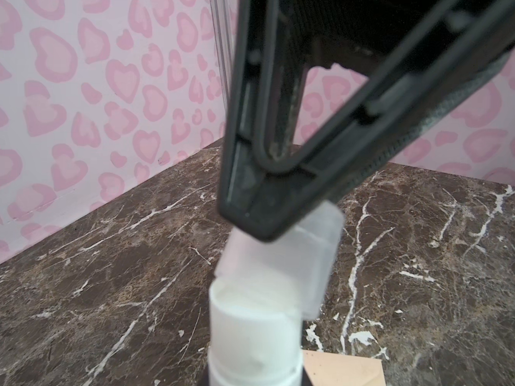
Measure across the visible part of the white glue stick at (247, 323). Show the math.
True size: about 2.1 cm
Edges: (210, 315), (300, 336)
Size in pixels = sqrt((300 - 210)^2 + (336 - 315)^2) = 92 px
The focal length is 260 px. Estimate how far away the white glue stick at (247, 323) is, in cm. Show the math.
Distance = focal length * true size / size in pixels = 260 * 2.1 / 92 = 5.9 cm
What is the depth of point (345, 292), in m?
0.32
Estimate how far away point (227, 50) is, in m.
0.69
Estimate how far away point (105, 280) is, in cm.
37.2
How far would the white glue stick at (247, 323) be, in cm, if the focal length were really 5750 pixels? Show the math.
Distance = focal length * true size / size in pixels = 5750 * 2.1 / 92 = 131.2 cm
